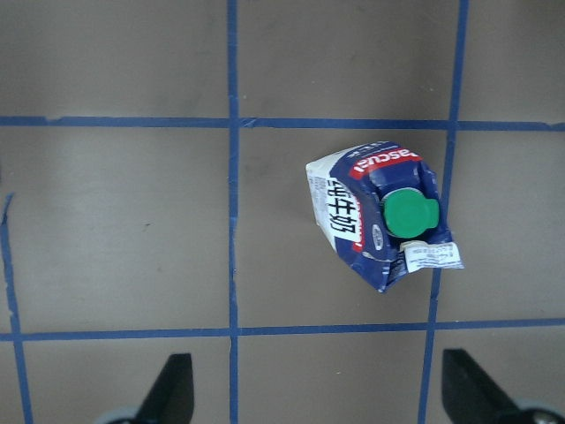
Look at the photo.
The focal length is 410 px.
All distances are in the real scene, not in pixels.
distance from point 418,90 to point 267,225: 21.3 centimeters.
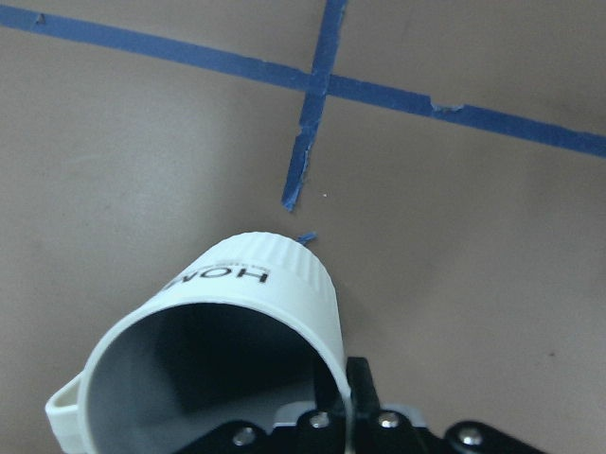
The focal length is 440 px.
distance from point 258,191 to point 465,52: 12.2 centimeters.
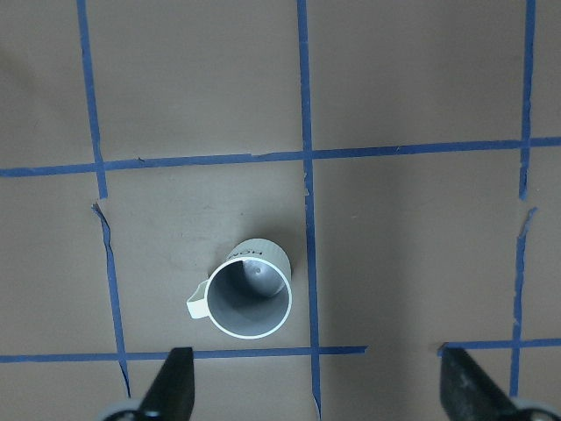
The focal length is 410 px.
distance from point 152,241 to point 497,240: 40.2 centimeters.
